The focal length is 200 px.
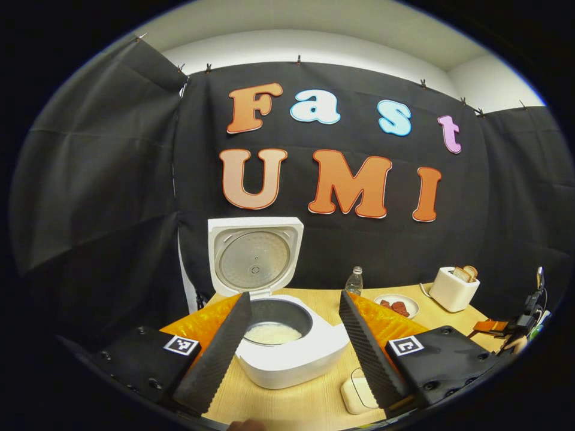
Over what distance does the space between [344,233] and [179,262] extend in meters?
0.89

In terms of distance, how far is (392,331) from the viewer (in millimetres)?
75

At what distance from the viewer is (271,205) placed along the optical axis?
2.603 feet

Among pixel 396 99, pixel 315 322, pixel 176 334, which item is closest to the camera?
pixel 176 334

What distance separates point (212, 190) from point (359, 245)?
731mm

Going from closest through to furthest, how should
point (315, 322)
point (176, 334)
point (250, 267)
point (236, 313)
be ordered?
point (176, 334)
point (236, 313)
point (315, 322)
point (250, 267)

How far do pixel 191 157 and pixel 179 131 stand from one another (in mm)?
191

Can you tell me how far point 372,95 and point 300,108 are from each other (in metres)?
0.36

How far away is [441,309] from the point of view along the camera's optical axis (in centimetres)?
50.0

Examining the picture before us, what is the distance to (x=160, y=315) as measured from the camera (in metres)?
0.69

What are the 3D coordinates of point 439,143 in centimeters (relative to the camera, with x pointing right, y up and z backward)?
(76.4, 42.4, -67.7)

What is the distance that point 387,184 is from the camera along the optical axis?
2.387 feet

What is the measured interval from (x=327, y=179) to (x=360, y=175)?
0.455 ft

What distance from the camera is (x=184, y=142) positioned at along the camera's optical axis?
800 mm

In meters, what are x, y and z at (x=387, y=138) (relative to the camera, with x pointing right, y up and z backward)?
(0.438, 0.389, -0.698)

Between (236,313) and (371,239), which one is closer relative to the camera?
(236,313)

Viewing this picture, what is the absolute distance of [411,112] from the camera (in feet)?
2.16

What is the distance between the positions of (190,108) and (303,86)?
1.906 ft

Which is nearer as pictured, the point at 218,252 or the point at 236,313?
the point at 236,313

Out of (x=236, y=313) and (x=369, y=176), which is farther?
(x=369, y=176)

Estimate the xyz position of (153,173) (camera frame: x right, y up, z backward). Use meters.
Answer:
(-0.605, 0.217, -0.687)

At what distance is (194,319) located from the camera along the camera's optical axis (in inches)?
3.66

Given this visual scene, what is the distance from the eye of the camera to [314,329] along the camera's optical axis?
1.038 ft
